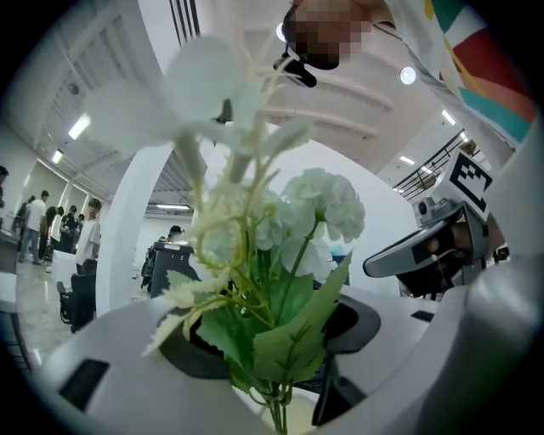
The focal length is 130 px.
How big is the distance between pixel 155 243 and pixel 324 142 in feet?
23.102

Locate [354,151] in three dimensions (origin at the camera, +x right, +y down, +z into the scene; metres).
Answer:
(4.392, -3.573, 5.646)

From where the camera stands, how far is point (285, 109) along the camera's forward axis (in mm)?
4127

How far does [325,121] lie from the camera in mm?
4414

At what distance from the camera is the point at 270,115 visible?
437.6 centimetres

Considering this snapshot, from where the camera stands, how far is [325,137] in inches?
204.79

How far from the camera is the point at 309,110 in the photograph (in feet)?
13.440

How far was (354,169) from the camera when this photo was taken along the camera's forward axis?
209.0cm

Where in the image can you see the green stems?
(277, 405)

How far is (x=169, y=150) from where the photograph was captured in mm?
1004

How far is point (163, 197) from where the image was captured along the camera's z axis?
10.488 ft

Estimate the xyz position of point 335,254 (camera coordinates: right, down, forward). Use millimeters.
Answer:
(372, 207, 694)

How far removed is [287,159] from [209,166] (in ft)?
4.263
